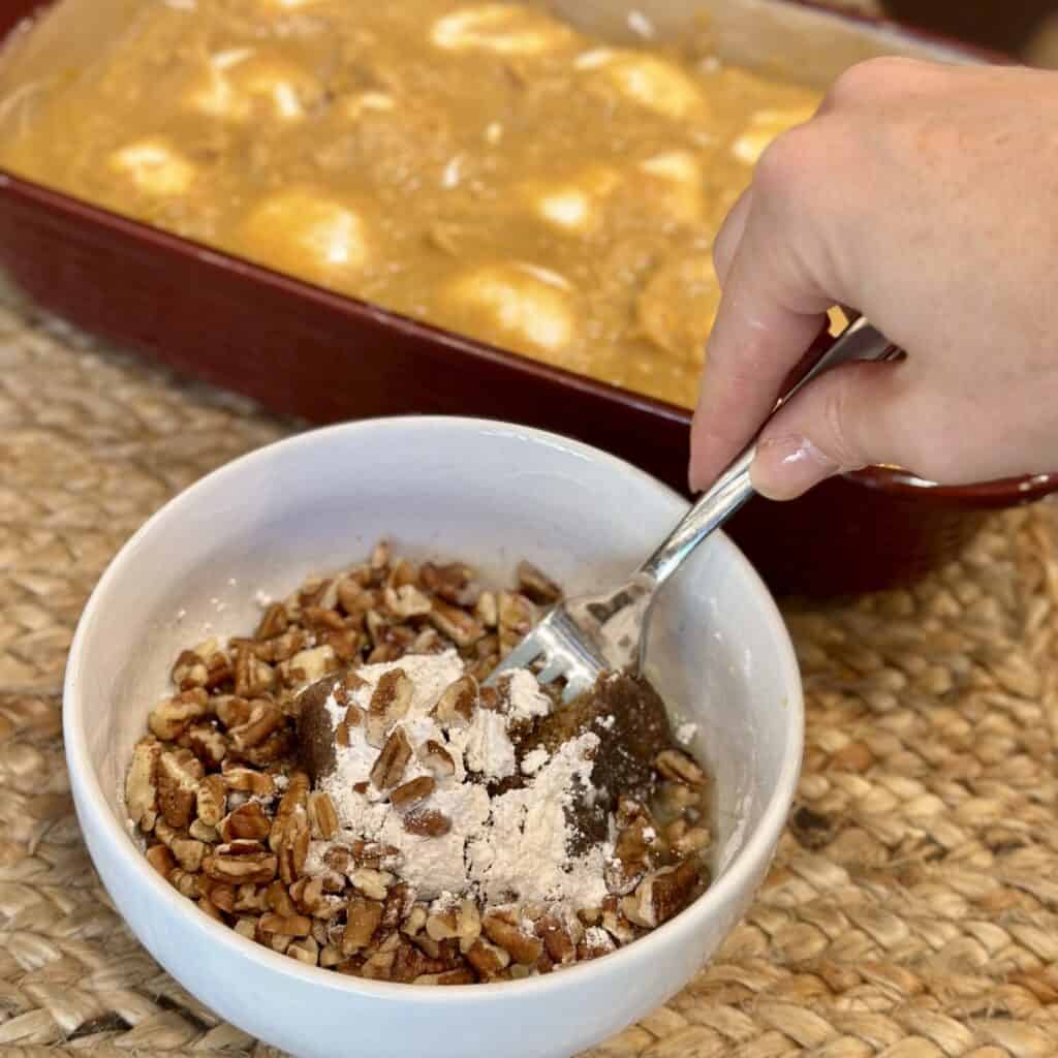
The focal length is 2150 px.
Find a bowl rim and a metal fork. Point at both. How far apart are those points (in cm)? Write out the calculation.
Bowl rim: at (411, 993), depth ≈ 38.3 cm
Metal fork: at (631, 602), depth ≈ 46.9 cm
Offset in the image plane ≈ 8.0 cm
Depth offset = 46.9 - 38.3 = 8.6 cm
Straight-line distance = √(offset in the image plane² + depth offset²) = √(8.0² + 8.6²) = 11.7 cm
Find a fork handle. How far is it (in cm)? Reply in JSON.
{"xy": [742, 463], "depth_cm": 44.4}
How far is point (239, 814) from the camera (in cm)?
43.3
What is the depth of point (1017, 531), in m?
0.572
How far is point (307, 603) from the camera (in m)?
0.491
